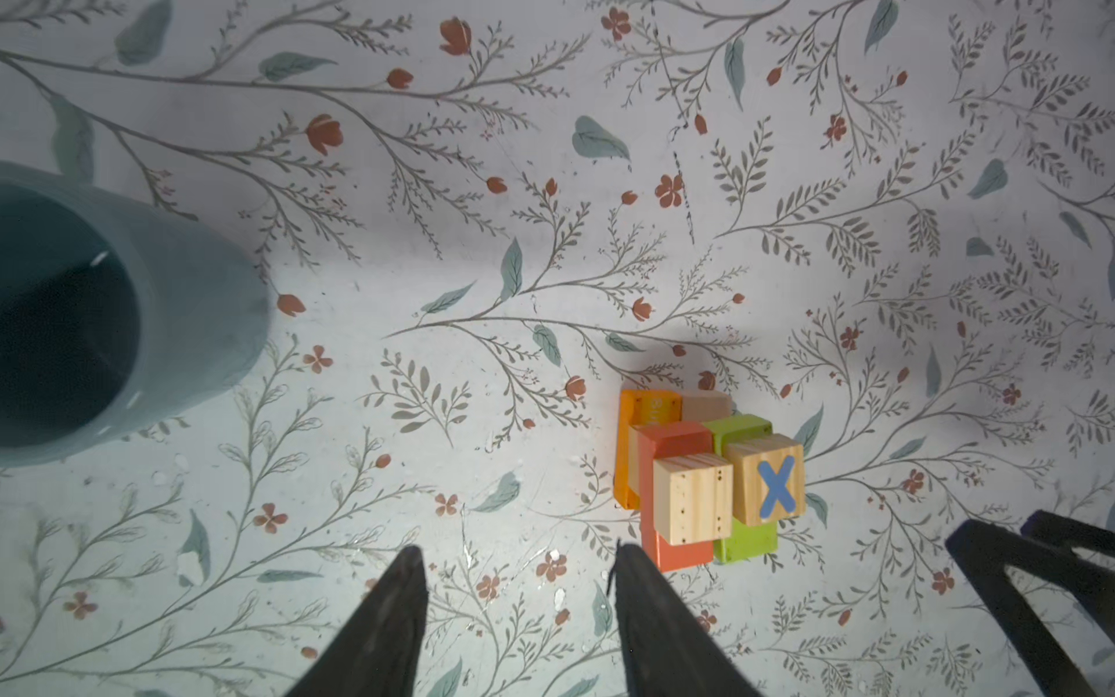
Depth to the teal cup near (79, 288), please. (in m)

0.156 metres

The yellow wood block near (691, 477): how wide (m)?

0.032 metres

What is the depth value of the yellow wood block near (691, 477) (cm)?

16.1 centimetres

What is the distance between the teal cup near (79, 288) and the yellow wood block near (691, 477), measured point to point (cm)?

25.7 centimetres

